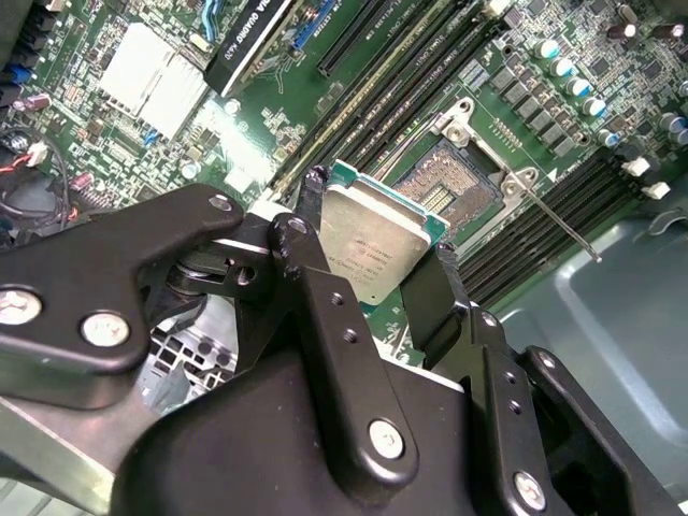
In camera coordinates, point (209, 16) has a depth of 199 mm.
Measured from the camera, point (34, 248) is 67 mm away.
Along the optical axis, point (389, 174) lies beyond point (219, 80) by 83 mm.
Looking at point (433, 331) and point (522, 139), the one further back is point (522, 139).
The direct distance between point (34, 248) and point (219, 80) works out to 112 mm.
The straight-line distance between point (294, 108) and point (433, 331) is 155 mm.
As far as I can tell, point (294, 108) is 229 mm from the camera.
Going straight from point (389, 174) to point (522, 139) covers 75 mm.
